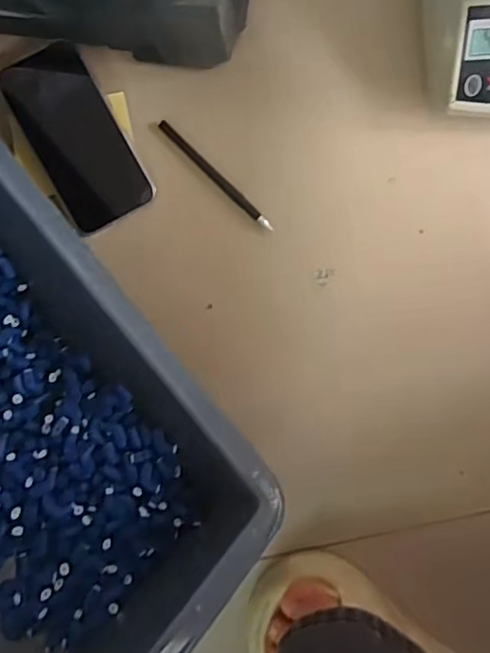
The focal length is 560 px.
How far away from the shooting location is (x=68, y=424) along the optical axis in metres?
0.452

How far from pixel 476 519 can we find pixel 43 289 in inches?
16.35

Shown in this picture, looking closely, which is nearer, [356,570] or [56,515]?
[56,515]

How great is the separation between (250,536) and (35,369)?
20.2 cm

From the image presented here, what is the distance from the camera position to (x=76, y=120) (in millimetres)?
654

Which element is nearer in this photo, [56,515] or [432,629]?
[56,515]

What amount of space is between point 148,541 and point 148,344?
0.484 ft

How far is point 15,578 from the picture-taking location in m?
0.457

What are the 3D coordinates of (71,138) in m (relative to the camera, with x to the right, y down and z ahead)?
(-0.206, -0.228, 0.655)

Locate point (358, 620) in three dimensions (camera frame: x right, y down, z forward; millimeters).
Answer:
(71, 169, 383)

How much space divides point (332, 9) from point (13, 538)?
507 mm

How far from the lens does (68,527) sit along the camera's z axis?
0.446 m

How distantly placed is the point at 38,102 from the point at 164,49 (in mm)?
250

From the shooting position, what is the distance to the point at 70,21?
407mm

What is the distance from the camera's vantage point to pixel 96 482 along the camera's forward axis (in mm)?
457

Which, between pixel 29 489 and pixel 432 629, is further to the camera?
pixel 432 629

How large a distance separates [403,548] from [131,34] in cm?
49.0

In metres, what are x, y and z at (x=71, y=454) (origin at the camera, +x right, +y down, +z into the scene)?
(-0.122, 0.084, 0.449)

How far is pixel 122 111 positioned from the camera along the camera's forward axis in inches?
18.49

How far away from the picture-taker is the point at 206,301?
49.7cm

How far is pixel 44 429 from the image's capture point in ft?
1.480
